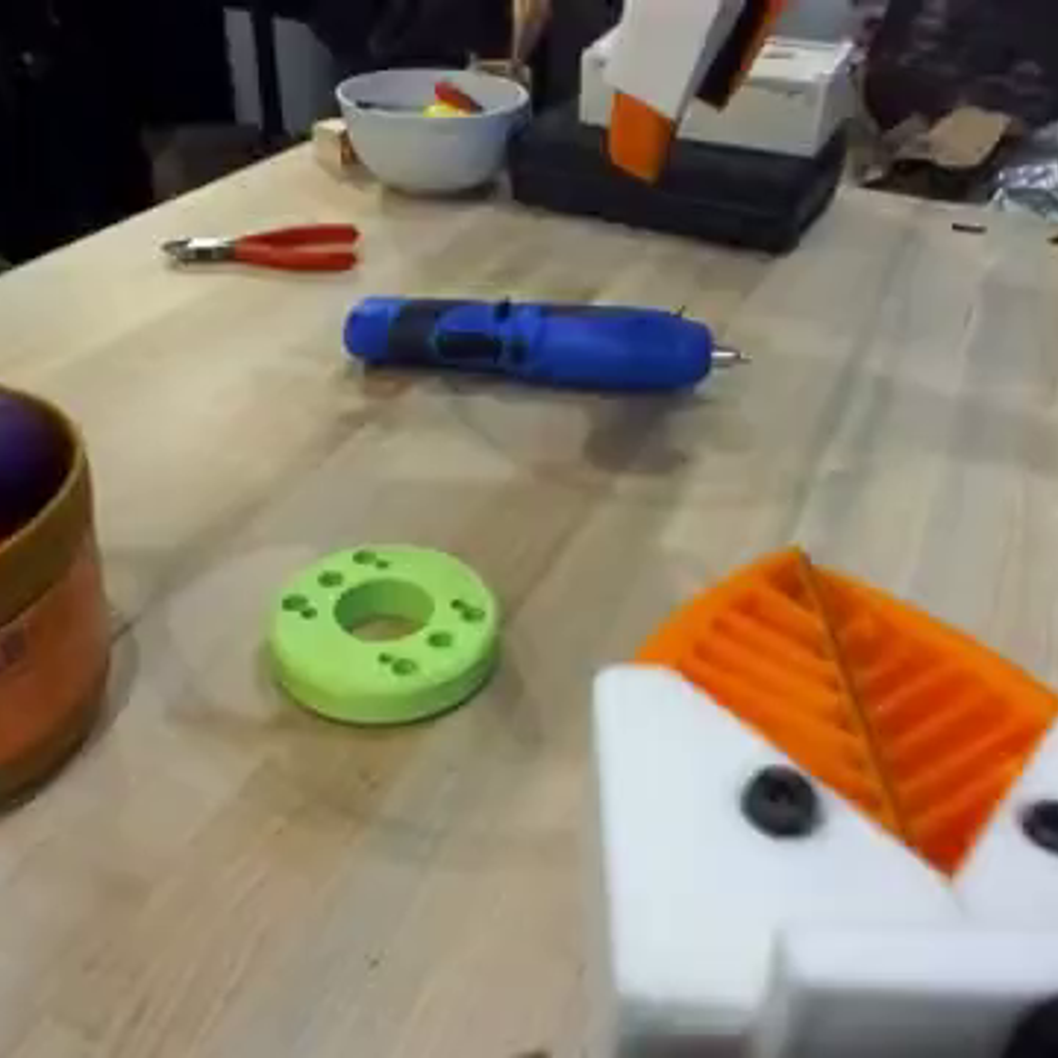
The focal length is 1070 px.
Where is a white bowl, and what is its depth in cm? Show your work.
Location: (430, 124)
Edge pixels: (345, 130), (509, 130)
Size in the image = 509 - 345 = 164 px
Real size ≈ 12.7 cm
Distance = focal length * real size / size in the image = 1070 * 12.7 / 164 = 82.9 cm
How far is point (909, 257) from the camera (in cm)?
79.5
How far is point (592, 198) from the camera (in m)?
0.822
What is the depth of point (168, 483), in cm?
51.1
